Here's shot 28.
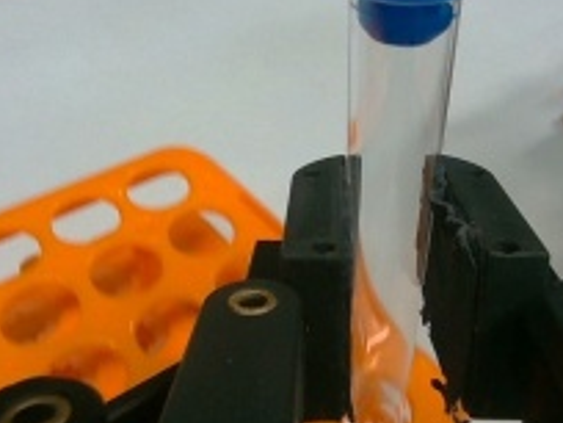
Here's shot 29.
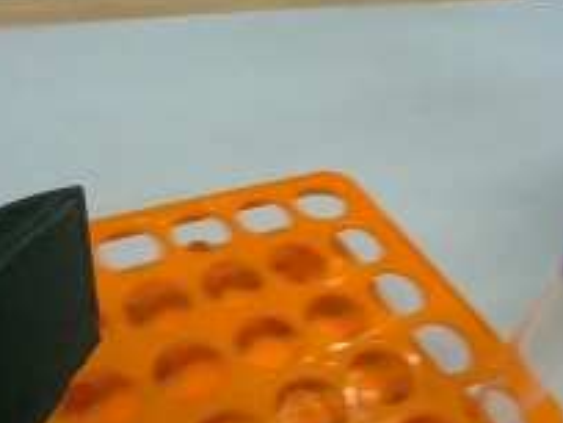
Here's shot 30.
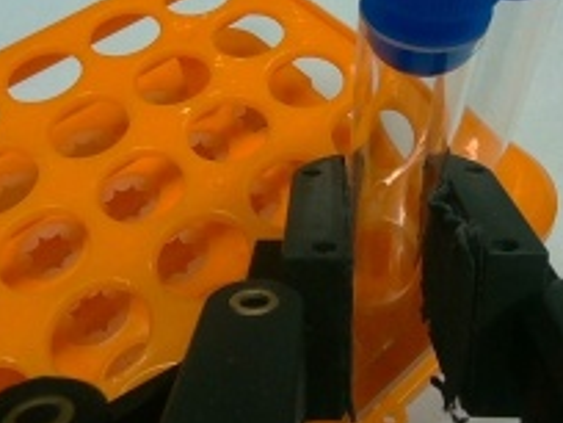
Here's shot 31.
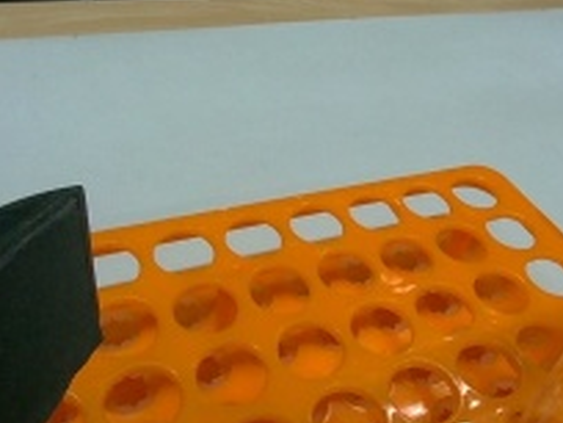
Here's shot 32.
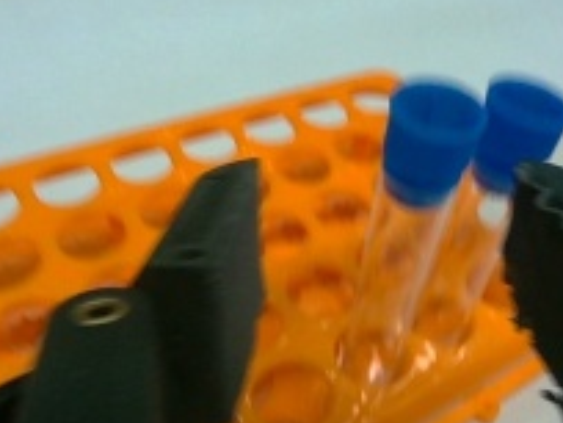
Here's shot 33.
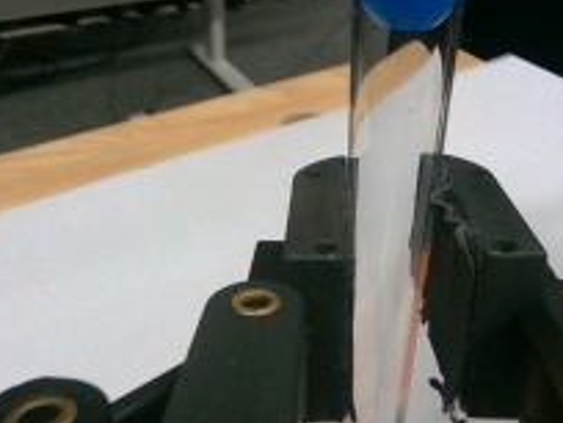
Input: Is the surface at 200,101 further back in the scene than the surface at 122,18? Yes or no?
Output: No
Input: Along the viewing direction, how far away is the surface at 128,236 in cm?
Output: 37.0
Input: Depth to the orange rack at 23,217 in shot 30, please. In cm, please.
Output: 12.7
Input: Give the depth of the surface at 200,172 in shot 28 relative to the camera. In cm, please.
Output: 18.6
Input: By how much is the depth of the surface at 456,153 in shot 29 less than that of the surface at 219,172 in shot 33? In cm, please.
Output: 8.1
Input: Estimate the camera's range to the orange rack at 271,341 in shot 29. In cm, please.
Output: 16.8
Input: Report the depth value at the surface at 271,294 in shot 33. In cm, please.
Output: 7.4
